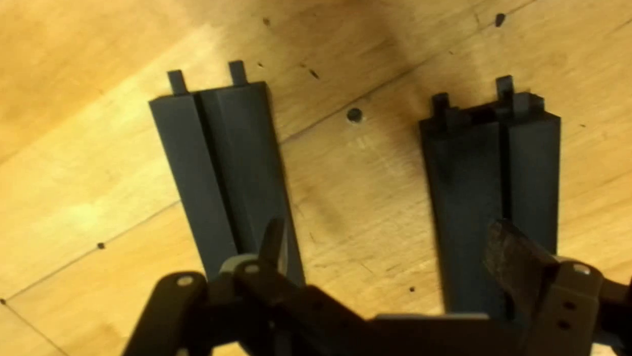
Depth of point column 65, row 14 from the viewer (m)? 0.201 m
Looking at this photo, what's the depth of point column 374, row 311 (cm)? 27.8 cm
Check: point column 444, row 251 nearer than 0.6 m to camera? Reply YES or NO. YES
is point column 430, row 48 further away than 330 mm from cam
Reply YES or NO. NO
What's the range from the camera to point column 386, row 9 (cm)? 19.7 cm
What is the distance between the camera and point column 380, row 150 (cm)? 22.9 cm
